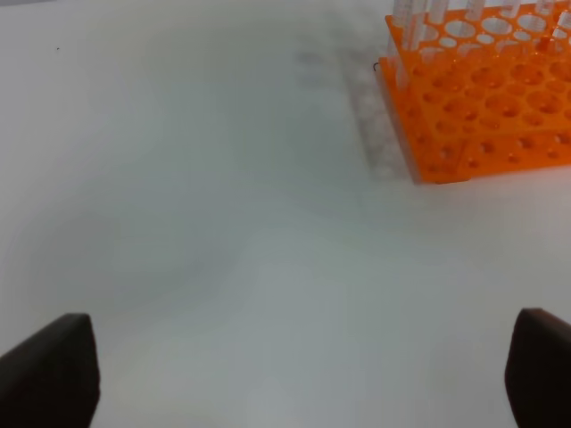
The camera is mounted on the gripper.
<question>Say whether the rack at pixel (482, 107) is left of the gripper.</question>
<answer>no</answer>
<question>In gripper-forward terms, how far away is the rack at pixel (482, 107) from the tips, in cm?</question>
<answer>approx. 33.5 cm</answer>
